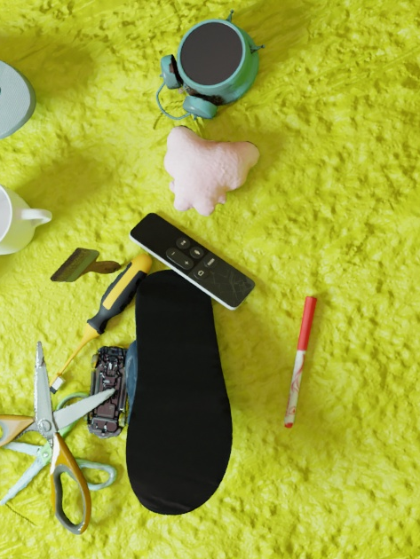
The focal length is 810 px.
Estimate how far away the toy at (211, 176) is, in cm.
88.1
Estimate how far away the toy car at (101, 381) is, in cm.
91.6
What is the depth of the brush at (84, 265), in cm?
86.7
